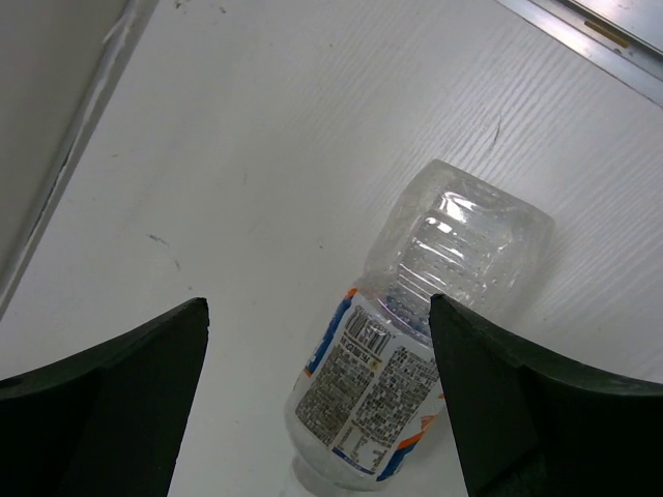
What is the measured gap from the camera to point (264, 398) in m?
0.281

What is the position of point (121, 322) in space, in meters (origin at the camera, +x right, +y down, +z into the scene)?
(-0.179, 0.060, 0.343)

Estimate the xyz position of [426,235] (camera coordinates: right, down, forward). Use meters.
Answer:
(0.038, -0.007, 0.169)

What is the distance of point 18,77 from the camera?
13.25 inches

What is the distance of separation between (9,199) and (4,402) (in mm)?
452

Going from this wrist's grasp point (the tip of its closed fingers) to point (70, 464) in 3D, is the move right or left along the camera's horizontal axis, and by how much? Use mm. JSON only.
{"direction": "left", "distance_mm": 41}

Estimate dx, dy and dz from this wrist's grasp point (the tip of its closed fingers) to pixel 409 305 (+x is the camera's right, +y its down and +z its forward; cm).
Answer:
(3.7, 0.4, 2.3)

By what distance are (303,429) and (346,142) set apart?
0.529 feet

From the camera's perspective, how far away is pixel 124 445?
0.089 m

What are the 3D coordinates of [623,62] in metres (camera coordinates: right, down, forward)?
(0.137, -0.090, 0.192)

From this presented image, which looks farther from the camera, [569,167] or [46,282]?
[46,282]

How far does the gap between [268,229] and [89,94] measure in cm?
23.2

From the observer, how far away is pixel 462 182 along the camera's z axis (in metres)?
0.164

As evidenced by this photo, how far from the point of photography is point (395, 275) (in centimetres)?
17.4

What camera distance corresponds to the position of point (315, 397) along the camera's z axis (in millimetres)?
191

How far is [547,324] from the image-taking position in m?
0.204

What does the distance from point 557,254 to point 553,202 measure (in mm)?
26

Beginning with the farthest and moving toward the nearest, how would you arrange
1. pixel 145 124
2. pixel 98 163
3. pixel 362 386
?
pixel 98 163 → pixel 145 124 → pixel 362 386

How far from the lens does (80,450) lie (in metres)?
0.073

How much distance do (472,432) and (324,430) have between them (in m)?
0.100

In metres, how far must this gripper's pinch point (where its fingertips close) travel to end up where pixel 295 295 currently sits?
0.119

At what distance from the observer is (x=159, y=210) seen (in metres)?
0.318

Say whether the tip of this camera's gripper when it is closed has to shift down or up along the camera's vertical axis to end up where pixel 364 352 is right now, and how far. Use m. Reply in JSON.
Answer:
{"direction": "down", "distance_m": 0.025}

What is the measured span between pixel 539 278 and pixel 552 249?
16 millimetres

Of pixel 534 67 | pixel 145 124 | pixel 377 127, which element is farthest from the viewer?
pixel 145 124

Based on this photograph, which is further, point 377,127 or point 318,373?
point 377,127

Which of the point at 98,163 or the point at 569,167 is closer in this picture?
the point at 569,167
